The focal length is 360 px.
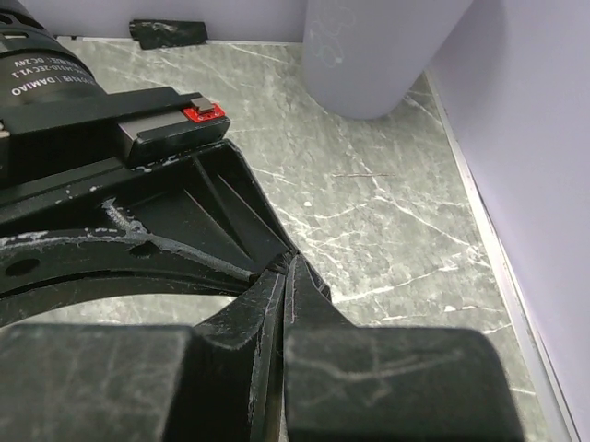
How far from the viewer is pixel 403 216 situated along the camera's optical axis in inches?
22.17

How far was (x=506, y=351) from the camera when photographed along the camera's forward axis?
1.654 feet

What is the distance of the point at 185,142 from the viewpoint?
140 mm

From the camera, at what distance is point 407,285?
0.519 m

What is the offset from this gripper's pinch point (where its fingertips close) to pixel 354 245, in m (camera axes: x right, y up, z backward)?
(0.082, -0.020, -0.381)

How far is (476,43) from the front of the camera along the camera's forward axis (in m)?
0.589

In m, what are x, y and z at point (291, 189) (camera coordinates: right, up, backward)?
(-0.015, 0.045, -0.550)

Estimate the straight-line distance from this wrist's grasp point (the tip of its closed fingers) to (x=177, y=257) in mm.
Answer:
44

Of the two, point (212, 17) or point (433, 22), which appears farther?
point (212, 17)

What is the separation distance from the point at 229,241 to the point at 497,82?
1.882ft

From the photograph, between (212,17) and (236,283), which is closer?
(236,283)

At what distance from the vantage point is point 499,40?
0.545 meters

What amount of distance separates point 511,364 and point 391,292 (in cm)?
19.2

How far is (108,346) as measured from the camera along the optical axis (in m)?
0.033

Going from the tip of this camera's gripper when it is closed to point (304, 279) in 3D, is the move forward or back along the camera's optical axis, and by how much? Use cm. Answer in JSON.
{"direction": "back", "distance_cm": 3.5}

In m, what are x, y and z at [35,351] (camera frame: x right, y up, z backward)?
(-0.024, -0.012, -0.033)

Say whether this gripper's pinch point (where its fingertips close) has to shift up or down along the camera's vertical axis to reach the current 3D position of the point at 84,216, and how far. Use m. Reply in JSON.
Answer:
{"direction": "up", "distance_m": 0.019}

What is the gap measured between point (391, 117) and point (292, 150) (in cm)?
19.7

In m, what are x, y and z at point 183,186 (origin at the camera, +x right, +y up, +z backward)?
(-0.049, 0.014, -0.150)

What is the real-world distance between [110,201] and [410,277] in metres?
0.471

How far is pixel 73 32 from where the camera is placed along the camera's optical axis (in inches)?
24.89

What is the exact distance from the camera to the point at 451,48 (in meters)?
0.646

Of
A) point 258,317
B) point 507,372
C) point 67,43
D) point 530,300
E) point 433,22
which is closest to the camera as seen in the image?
point 258,317

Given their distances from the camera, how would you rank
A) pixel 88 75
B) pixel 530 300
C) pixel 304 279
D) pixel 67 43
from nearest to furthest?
pixel 304 279 < pixel 88 75 < pixel 530 300 < pixel 67 43

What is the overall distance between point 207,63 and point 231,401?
0.658 m

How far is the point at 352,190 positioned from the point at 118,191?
469mm

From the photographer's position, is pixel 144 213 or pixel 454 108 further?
pixel 454 108
